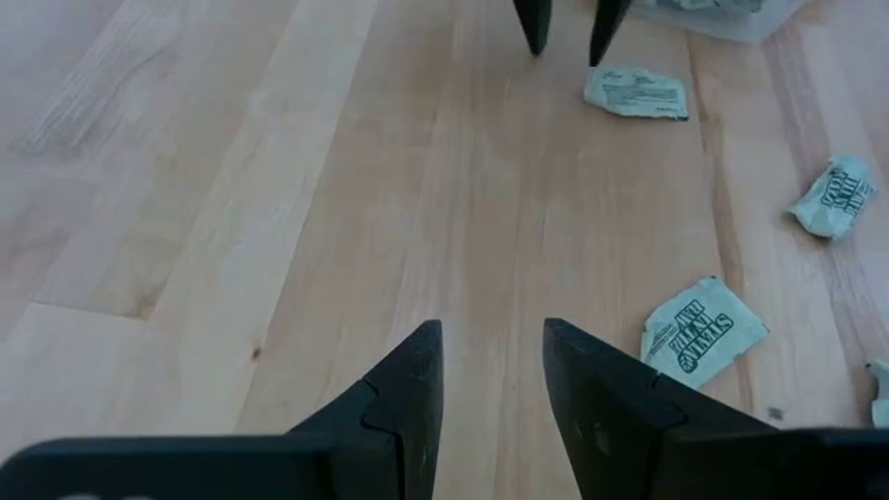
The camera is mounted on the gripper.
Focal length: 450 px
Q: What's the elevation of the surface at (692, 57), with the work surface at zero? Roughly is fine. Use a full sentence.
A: The surface at (692, 57) is 0 millimeters above the work surface.
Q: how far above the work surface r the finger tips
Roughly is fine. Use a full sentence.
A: The fingertips are 66 millimeters off the work surface.
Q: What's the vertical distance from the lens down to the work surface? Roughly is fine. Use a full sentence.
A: The camera is 172 millimeters above the work surface.
